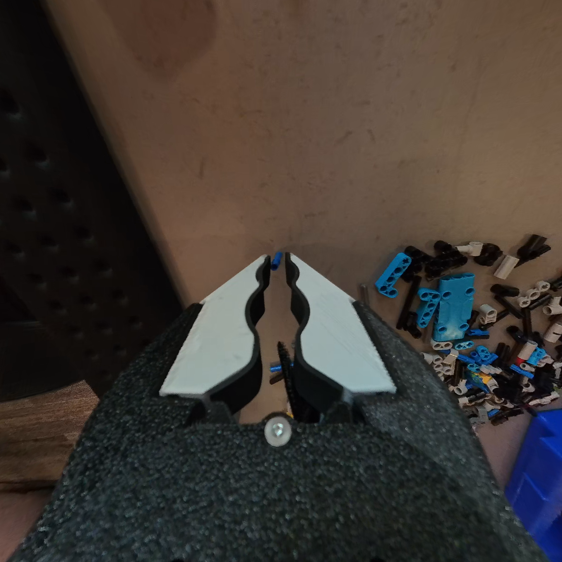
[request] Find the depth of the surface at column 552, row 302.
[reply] roughly 0.179 meters
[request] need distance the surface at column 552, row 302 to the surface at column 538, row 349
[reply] roughly 0.045 meters
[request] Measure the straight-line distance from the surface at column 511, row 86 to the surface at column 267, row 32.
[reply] roughly 0.133 meters
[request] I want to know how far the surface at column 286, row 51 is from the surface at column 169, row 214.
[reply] roughly 0.112 meters
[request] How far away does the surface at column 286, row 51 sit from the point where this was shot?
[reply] roughly 0.121 meters
